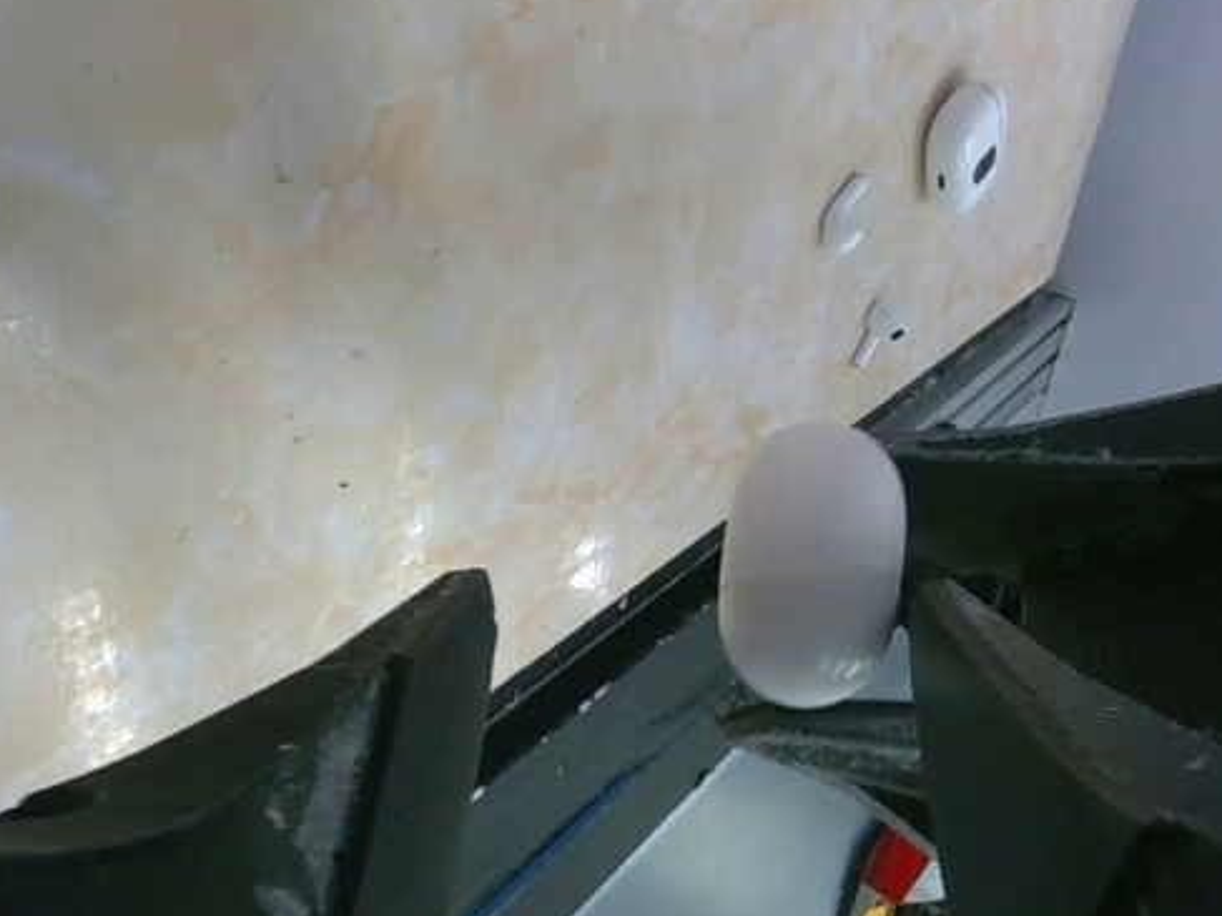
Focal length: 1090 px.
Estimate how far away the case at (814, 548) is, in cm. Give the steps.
Real span ≈ 3.8 cm
Opposite edges: (792, 707), (832, 426)
Span in the image = √((832 − 792)² + (707 − 426)²) = 284 px
Depth = focal length × real span ÷ span in the image = 1090 × 3.8 ÷ 284 = 14.6 cm
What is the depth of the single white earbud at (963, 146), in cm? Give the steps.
Real span ≈ 5.2 cm
Opposite edges: (944, 206), (985, 82)
Span in the image = √((985 − 944)² + (206 − 82)²) = 131 px
Depth = focal length × real span ÷ span in the image = 1090 × 5.2 ÷ 131 = 43.3 cm
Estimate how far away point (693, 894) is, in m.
0.587
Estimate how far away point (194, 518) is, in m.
0.219
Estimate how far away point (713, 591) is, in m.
0.460
